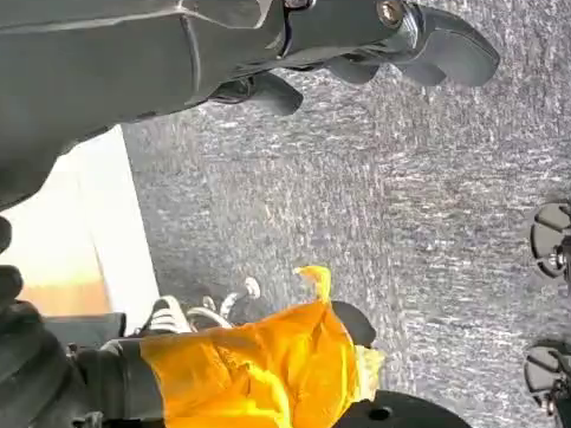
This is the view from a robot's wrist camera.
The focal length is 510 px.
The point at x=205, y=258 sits 36.0 in from the camera.
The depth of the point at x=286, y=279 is 29.7 in.
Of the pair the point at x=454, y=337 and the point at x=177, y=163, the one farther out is the point at x=177, y=163.
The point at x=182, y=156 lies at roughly 34.7 in from the camera.
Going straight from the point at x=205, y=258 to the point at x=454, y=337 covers 19.4 in.
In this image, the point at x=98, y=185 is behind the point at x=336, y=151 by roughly 18.3 in.
